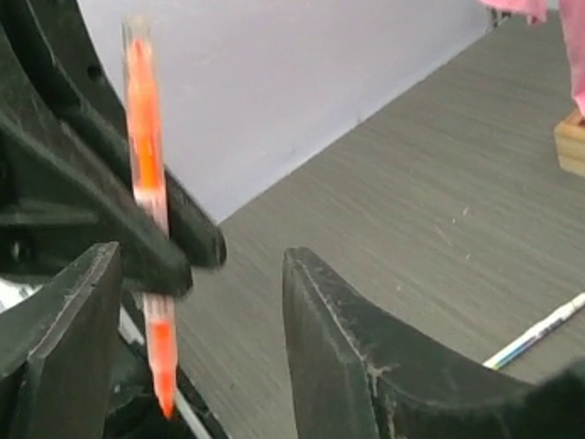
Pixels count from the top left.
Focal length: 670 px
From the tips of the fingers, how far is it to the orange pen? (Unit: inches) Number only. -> 2.4
